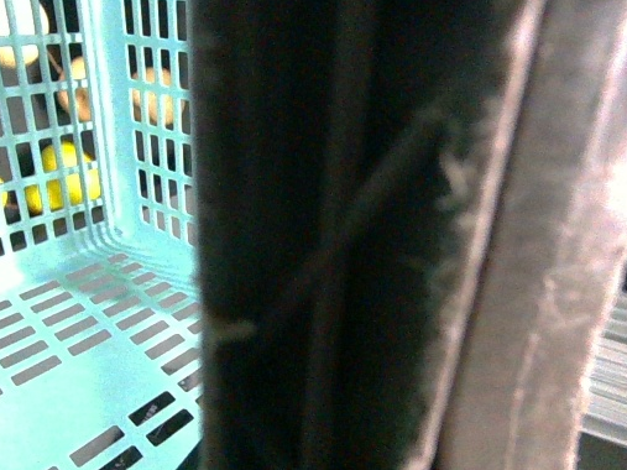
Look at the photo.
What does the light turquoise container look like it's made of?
It looks like it's made of molded plastic.
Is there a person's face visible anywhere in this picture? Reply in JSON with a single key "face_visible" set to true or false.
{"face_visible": false}
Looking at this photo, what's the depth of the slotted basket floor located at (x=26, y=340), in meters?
0.265 m.
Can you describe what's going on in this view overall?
A big, dark, blurry object with a worn greyish-brown side fills the middle and right of the view, very close to the camera. Behind it on the left is a light turquoise basket with slotted openings in its floor and walls. Through the gaps you can glimpse some yellow and tan rounded items against a dark background.
